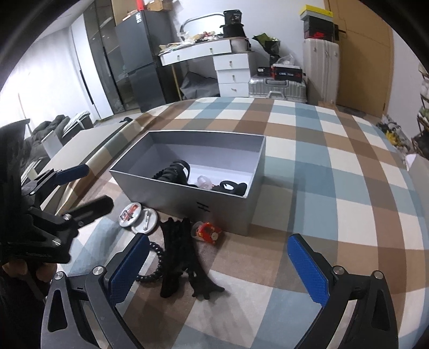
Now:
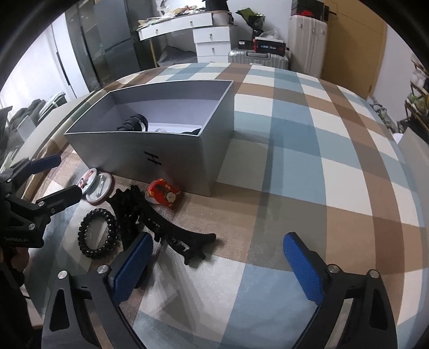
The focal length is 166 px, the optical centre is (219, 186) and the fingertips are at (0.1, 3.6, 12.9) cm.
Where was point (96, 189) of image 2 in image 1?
[141, 223]
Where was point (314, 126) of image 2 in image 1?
[332, 167]
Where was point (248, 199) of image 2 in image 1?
[276, 238]
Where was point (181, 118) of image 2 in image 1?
[220, 165]
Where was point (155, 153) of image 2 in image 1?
[206, 204]
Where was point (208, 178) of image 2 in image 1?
[246, 223]
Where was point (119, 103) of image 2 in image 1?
[158, 143]
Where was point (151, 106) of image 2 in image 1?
[191, 150]
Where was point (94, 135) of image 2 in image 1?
[143, 179]
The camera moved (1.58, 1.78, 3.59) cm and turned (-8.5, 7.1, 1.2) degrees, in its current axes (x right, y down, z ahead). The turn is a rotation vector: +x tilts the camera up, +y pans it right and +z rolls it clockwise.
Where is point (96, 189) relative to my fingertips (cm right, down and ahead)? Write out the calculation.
Same point in image 1: (141, 223)
Lens distortion: too large to triangulate
Depth ≈ 14.9 cm
Right of the camera ≈ -13.9 cm
Down from the camera ≈ 0.3 cm
From the fingertips = (right, down, depth) − fingertips = (-13.9, 0.3, 14.9) − (0.1, 3.6, 12.9) = (-14.0, -3.3, 2.0) cm
Is that point where the fingertips would close? no
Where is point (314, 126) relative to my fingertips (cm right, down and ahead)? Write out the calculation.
Same point in image 1: (332, 167)
Lens distortion: too large to triangulate
Depth ≈ 19.5 cm
Right of the camera ≈ 13.5 cm
Down from the camera ≈ -8.6 cm
From the fingertips = (right, down, depth) − fingertips = (13.5, -8.6, 19.5) − (0.1, 3.6, 12.9) = (13.4, -12.2, 6.6) cm
Is that point where the fingertips would close? no
